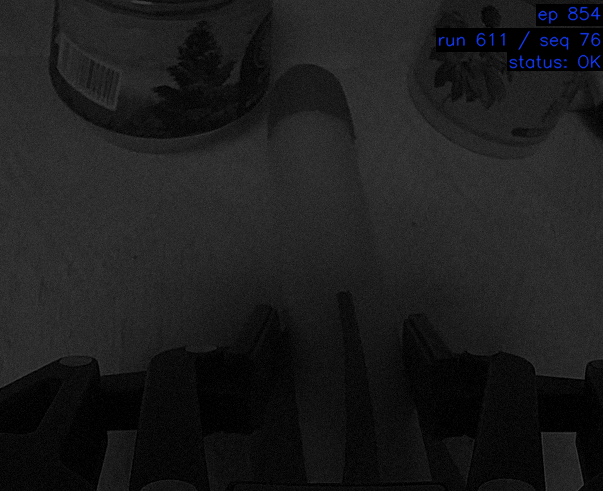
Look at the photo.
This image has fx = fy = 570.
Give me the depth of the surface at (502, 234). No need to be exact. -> 8 in
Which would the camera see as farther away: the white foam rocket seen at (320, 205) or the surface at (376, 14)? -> The surface at (376, 14)
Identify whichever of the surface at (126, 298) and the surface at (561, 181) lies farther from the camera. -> The surface at (561, 181)
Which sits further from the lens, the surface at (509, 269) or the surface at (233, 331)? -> The surface at (509, 269)
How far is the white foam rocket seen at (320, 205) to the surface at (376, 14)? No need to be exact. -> 7 in
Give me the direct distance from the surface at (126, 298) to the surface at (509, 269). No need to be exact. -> 5 in
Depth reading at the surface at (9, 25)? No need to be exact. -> 9 in
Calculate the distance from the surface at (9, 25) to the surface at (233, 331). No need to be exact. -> 7 in
